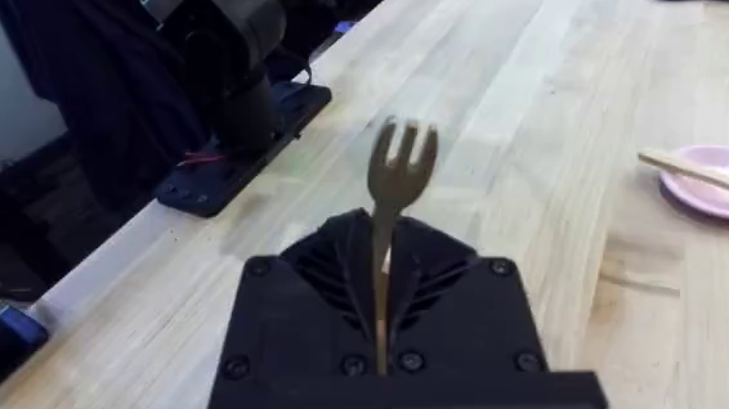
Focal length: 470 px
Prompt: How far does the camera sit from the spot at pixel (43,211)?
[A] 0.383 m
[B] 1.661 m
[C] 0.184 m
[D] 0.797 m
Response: [B]

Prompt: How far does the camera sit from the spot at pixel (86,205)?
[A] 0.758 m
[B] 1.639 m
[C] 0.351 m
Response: [B]

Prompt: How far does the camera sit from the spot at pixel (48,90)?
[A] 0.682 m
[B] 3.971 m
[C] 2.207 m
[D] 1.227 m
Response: [D]

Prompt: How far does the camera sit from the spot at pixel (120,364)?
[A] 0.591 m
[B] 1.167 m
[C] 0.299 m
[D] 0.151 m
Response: [C]

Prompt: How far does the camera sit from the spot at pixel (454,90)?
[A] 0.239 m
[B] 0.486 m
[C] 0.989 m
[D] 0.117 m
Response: [B]

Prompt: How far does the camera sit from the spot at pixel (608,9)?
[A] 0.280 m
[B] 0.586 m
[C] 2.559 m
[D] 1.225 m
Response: [B]

